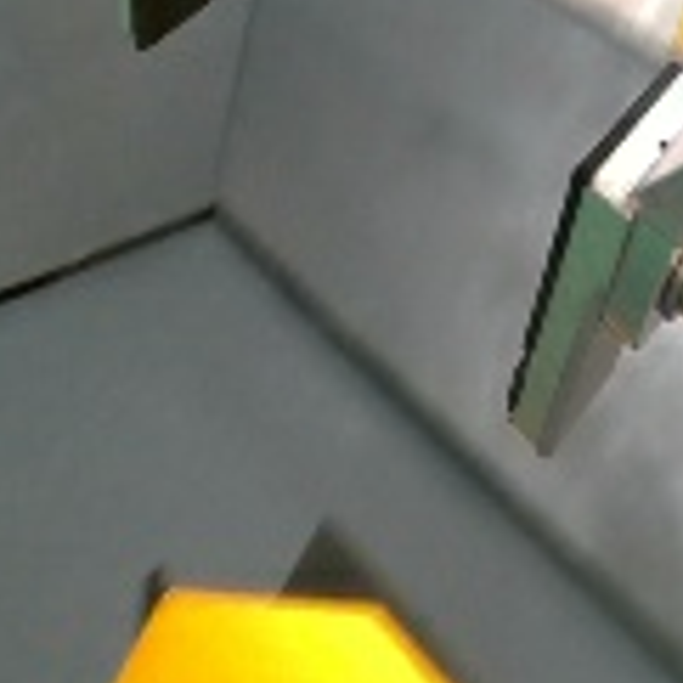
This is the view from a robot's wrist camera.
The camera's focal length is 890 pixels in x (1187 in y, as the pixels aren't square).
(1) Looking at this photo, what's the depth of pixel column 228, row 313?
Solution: The distance between the lens and pixel column 228, row 313 is 51.6 cm.
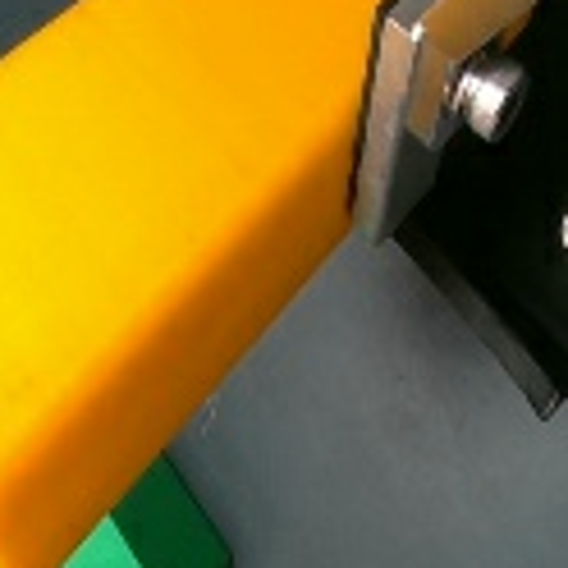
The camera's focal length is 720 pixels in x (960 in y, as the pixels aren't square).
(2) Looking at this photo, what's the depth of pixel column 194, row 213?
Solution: The distance between the lens and pixel column 194, row 213 is 10.9 cm.
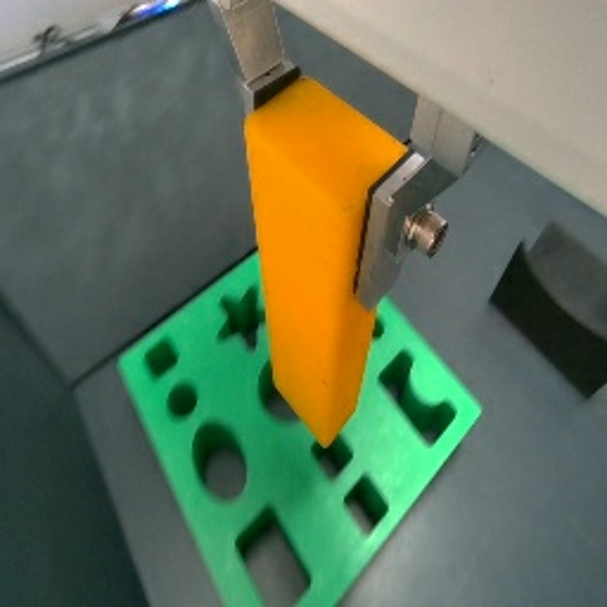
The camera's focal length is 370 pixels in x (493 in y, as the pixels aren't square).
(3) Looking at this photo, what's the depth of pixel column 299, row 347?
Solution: The distance between the lens and pixel column 299, row 347 is 17.7 cm.
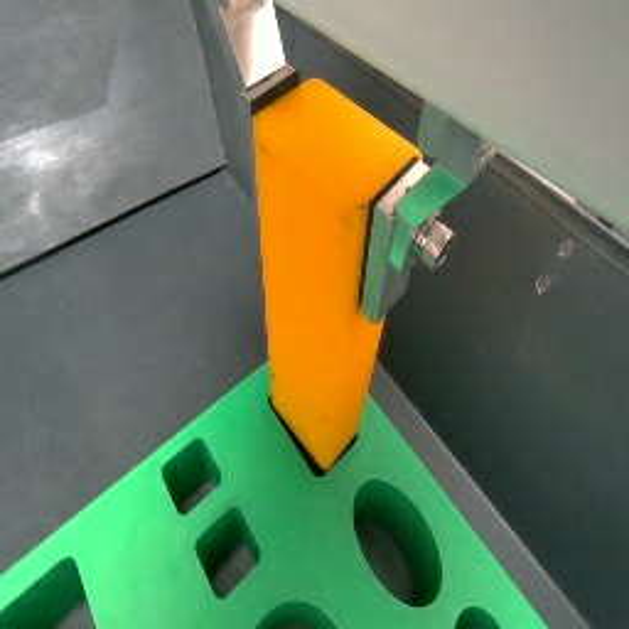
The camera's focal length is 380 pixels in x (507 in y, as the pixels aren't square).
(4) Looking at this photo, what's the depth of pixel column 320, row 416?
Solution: The distance between the lens and pixel column 320, row 416 is 19.7 cm.
